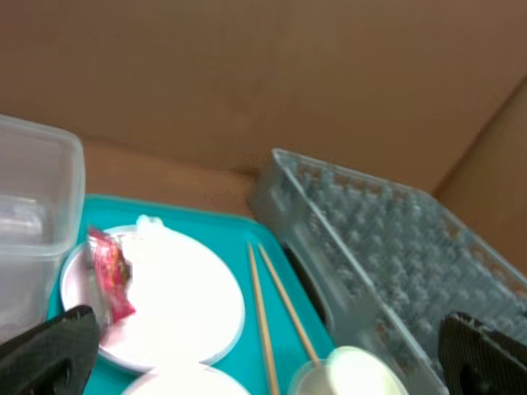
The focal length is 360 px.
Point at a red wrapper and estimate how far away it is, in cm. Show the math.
Position in the image: (111, 268)
Edge pixels: (97, 277), (128, 268)
Span in the image = sqrt((128 - 97)^2 + (277 - 268)^2) = 32 px
Actual span: about 2.8 cm
Distance from the camera = focal length * actual span / span in the image = 360 * 2.8 / 32 = 31.5 cm
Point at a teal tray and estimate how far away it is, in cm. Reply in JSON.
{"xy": [223, 232], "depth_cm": 53.8}
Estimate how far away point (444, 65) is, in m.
0.756
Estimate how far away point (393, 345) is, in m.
0.384
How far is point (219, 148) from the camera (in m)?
0.686
